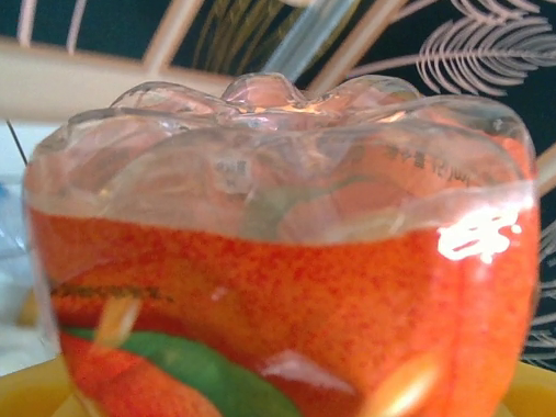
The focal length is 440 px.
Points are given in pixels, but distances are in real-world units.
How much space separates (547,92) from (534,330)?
330mm

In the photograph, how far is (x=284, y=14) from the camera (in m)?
0.719

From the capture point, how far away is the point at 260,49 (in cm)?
75.4

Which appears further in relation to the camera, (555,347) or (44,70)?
(555,347)

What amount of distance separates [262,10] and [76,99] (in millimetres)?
315

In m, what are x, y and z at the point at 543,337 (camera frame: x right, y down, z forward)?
(0.373, 0.181, 0.608)

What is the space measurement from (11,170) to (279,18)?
0.468m

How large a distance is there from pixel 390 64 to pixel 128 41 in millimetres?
405

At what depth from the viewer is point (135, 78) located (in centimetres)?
64.2

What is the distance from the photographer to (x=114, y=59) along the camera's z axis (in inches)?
23.38

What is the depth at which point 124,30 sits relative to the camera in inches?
22.19

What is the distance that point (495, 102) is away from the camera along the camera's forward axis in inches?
23.92

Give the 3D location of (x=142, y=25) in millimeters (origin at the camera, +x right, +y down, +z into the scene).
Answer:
(-183, -245, 575)

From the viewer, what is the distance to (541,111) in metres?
0.576

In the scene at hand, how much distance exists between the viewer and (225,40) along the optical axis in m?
0.686

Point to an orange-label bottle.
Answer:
[290, 285]

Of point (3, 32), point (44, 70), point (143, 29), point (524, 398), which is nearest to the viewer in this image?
point (524, 398)
